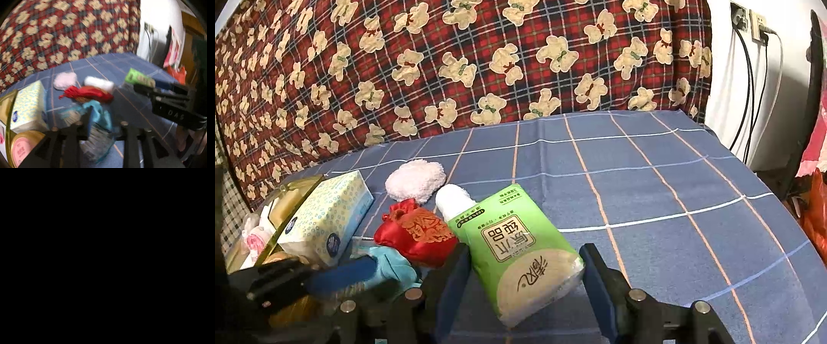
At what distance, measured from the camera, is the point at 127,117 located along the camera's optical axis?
0.156 m

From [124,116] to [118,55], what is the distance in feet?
1.384

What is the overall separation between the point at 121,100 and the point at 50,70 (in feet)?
1.166

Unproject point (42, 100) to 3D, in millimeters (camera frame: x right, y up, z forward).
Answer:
(-141, -29, 149)

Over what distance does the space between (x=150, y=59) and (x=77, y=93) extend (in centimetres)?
74.1

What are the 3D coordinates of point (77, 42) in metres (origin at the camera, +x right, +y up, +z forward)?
(-0.126, 0.243, 0.351)

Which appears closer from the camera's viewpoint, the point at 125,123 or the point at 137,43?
the point at 125,123

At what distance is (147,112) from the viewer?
16.0 cm

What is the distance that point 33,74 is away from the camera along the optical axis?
0.303 meters

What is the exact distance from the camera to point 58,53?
13.14 inches

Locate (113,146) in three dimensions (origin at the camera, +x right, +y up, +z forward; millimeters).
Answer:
(22, -102, 109)

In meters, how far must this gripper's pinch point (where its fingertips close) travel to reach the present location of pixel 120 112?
0.059

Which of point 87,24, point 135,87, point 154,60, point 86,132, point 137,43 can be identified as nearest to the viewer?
point 86,132

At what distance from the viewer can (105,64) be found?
1.171ft

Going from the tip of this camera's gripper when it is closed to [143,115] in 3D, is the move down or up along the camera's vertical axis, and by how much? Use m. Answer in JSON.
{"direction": "down", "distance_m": 0.027}

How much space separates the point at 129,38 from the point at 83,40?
337mm

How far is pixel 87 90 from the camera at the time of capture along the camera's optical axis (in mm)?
164

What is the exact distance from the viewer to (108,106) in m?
0.181

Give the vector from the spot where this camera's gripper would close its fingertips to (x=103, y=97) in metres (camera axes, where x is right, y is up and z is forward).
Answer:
(0.004, 0.016, 0.029)

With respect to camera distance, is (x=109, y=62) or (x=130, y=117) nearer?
(x=130, y=117)

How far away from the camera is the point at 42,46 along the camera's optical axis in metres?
0.256

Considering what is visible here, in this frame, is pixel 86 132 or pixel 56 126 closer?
pixel 86 132

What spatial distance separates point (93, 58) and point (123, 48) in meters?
0.258

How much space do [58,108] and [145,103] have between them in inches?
8.66

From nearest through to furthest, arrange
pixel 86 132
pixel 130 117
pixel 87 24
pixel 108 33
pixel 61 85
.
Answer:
pixel 86 132, pixel 130 117, pixel 61 85, pixel 87 24, pixel 108 33

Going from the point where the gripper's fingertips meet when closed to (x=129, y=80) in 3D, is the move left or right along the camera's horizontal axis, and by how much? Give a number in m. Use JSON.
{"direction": "right", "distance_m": 0.053}

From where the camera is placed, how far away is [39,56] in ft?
0.913
